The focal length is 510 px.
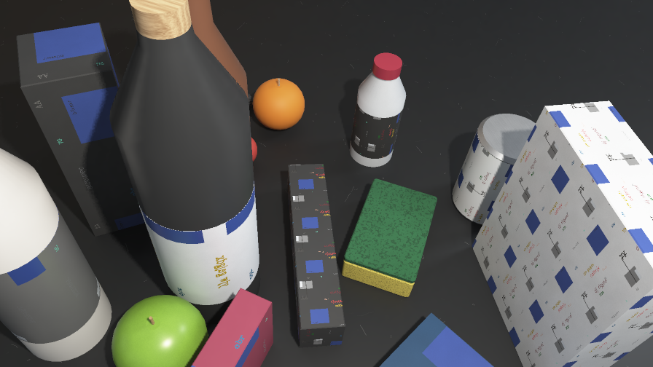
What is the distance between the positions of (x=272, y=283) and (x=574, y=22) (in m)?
0.70

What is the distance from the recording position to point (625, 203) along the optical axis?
34.4 cm

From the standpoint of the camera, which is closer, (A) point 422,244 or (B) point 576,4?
(A) point 422,244

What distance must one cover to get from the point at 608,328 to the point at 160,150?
324 millimetres

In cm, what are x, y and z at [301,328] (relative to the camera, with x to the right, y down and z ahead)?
(-2.2, 12.5, 44.4)

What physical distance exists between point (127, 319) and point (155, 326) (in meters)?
0.03

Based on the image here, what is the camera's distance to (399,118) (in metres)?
0.58

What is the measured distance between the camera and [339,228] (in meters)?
0.56

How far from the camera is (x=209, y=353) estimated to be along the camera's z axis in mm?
382

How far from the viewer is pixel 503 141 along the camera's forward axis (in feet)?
1.68

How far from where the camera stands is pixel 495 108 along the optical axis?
0.71 m

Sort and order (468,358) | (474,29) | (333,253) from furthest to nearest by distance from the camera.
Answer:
1. (474,29)
2. (333,253)
3. (468,358)

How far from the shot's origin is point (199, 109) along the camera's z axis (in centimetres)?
30.0

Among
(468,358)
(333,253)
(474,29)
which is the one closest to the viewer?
(468,358)

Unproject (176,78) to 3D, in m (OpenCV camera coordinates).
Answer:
(-0.085, -0.059, 0.289)

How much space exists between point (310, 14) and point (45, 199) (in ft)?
1.91

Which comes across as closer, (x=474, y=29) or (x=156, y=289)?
(x=156, y=289)

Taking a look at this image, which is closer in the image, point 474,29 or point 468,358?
point 468,358

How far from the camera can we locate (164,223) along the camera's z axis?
36.1 centimetres

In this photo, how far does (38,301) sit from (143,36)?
22.6cm

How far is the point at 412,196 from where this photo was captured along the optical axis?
21.78 inches

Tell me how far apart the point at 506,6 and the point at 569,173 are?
59.8cm

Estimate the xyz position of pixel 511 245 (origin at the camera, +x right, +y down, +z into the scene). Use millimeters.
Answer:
(172, 58, 475)
